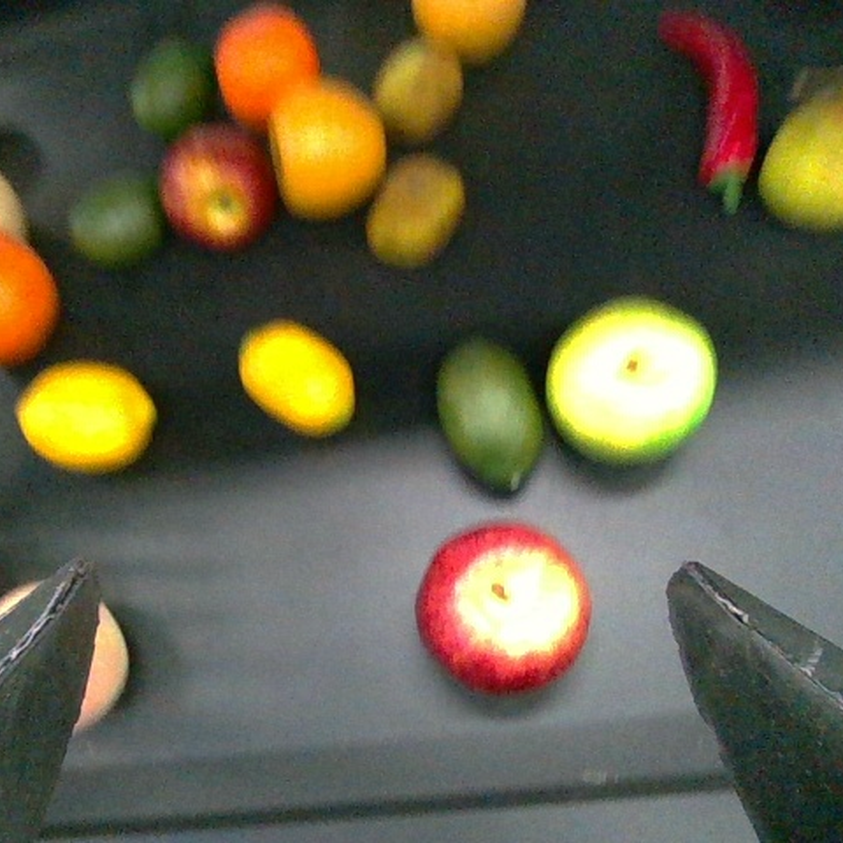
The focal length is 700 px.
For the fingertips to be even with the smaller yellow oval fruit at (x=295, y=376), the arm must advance 30 centimeters.
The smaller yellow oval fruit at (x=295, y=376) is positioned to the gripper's left.
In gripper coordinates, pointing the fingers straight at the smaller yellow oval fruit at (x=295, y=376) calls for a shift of 2 centimeters to the left and 11 centimeters down.
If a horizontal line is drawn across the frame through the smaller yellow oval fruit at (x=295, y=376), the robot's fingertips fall below it.
